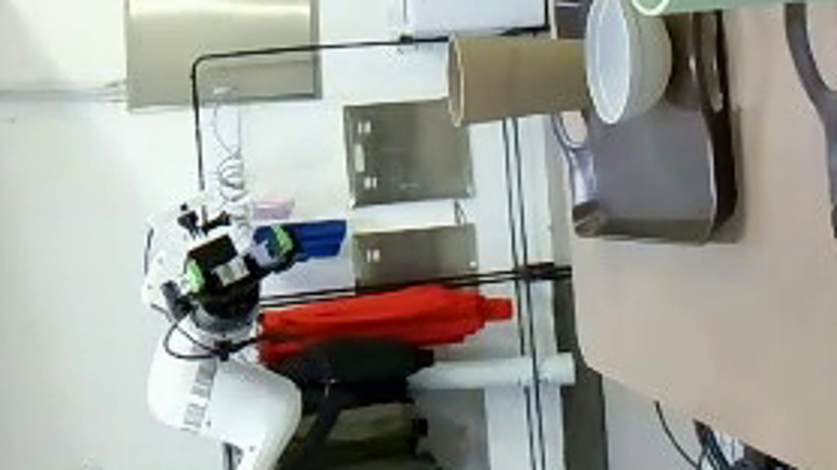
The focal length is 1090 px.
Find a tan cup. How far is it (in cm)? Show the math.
Pixel: (498, 76)
Edges: (519, 37), (519, 115)
Apparent size = 115 - 37 = 78 px
True size: about 7.3 cm
Distance = focal length * true size / apparent size = 1090 * 7.3 / 78 = 102.0 cm
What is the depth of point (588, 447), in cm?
504.6
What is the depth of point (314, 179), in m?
5.079
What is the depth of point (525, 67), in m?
1.005
